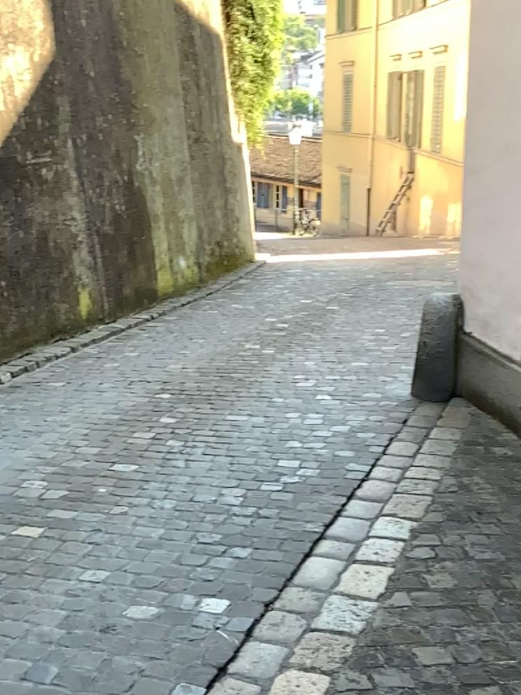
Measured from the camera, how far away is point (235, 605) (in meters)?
3.22

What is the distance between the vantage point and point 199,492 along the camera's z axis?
14.0ft

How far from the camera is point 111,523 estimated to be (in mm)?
3933

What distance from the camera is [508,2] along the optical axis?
15.7ft

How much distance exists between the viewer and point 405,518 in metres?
3.90

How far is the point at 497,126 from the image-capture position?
16.3 feet
